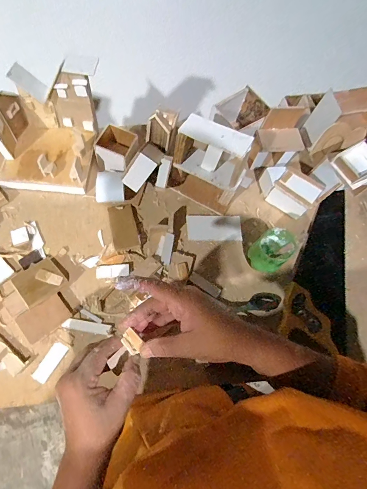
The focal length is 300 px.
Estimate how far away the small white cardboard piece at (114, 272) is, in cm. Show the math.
Edge pixels: (95, 273), (129, 270)
Physical size ≈ 6.0 cm
Apparent size = √((129 - 95)² + (273 - 270)²) = 34 px
Depth = focal length × physical size / apparent size = 300 × 6.0 / 34 = 52.9 cm
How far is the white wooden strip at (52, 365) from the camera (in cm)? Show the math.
Edge pixels: (63, 343), (36, 381)
Physical size ≈ 7.4 cm
Apparent size = √((63 - 36)² + (381 - 343)²) = 47 px
Depth = focal length × physical size / apparent size = 300 × 7.4 / 47 = 47.2 cm
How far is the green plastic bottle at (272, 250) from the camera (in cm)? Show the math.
Edge pixels: (253, 269), (291, 232)
Physical size ≈ 8.8 cm
Apparent size = √((291 - 253)² + (269 - 232)²) = 53 px
Depth = focal length × physical size / apparent size = 300 × 8.8 / 53 = 49.8 cm
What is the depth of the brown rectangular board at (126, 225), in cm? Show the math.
Edge pixels: (119, 205), (128, 250)
Physical size ≈ 8.5 cm
Apparent size = √((128 - 119)² + (250 - 205)²) = 46 px
Depth = focal length × physical size / apparent size = 300 × 8.5 / 46 = 55.4 cm
